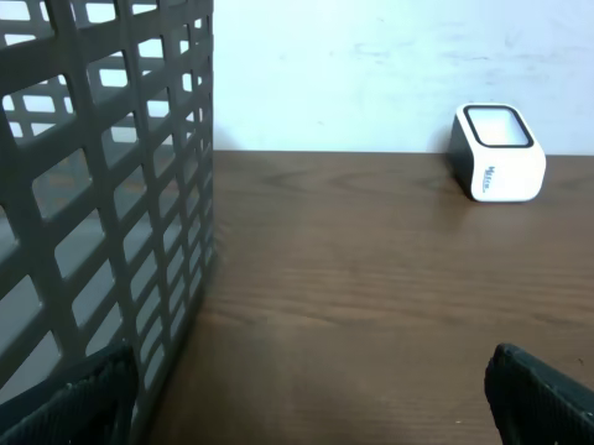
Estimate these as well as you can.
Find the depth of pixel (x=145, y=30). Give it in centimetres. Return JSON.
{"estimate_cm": 16.0}
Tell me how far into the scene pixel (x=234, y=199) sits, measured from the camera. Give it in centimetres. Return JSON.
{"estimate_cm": 48.7}
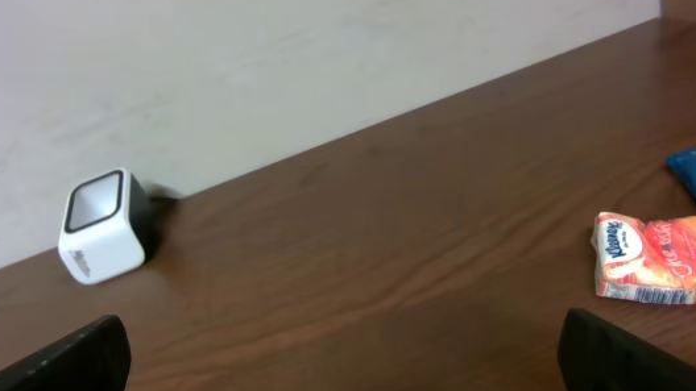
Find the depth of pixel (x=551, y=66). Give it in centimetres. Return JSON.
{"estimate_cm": 60.0}
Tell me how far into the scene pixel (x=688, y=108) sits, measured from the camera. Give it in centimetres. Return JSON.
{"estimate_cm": 41.9}
